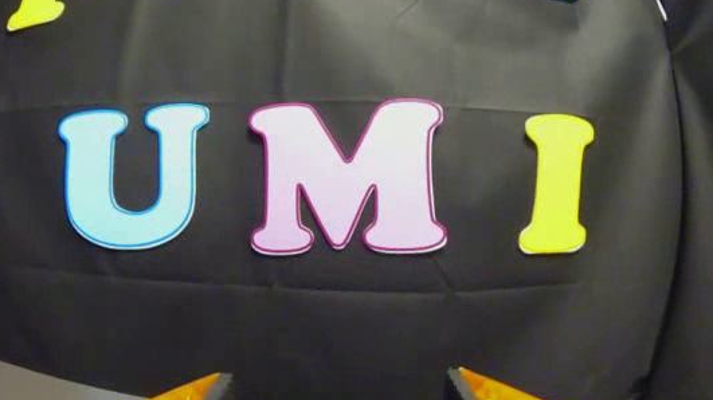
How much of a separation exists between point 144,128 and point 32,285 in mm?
487

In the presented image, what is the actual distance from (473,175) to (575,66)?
373 mm

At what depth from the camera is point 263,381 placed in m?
0.766

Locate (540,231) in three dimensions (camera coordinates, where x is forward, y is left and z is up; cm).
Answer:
(79.6, -36.2, -7.1)

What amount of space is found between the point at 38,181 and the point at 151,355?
0.489 meters

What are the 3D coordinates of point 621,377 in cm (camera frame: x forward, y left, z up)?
(79.8, -63.1, -48.3)

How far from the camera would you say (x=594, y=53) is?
80.3cm

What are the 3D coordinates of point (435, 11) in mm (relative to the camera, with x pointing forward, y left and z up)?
(791, -163, 438)

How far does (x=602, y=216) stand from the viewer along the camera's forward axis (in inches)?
31.50

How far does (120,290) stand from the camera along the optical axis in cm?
75.6

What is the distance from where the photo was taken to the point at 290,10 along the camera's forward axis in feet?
2.559

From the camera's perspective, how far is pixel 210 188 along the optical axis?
76.9 cm

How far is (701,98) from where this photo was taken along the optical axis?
0.720 meters

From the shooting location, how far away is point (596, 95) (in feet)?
2.627

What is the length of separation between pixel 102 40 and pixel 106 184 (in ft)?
1.199

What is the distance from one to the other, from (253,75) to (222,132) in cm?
13.7

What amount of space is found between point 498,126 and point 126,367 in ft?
3.098

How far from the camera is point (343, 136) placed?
0.782m
